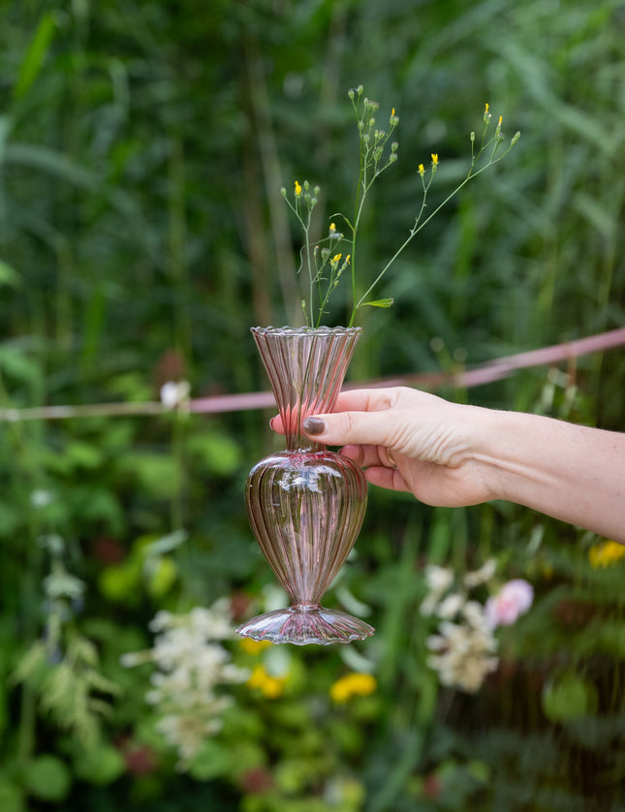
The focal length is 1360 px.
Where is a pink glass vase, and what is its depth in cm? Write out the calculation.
Location: (304, 490)
Edge pixels: (304, 327), (304, 644)
Size in the image = 644 − 327 = 317 px
Actual size ≈ 20.3 cm
Depth = focal length × actual size / size in the image = 1360 × 20.3 / 317 = 87.1 cm
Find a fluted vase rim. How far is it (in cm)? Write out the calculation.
Location: (305, 330)
Edge pixels: (250, 329), (361, 330)
Size in the image = √((361 − 250)² + (330 − 329)²) = 111 px
Actual size ≈ 7.0 cm
Depth = focal length × actual size / size in the image = 1360 × 7.0 / 111 = 85.8 cm
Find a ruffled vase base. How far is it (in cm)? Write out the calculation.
Location: (306, 626)
Edge pixels: (239, 626), (372, 627)
Size in the image = √((372 − 239)² + (627 − 626)²) = 133 px
Actual size ≈ 8.4 cm
Depth = focal length × actual size / size in the image = 1360 × 8.4 / 133 = 85.9 cm
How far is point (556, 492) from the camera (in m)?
0.95
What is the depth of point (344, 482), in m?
0.87
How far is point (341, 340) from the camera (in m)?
0.86
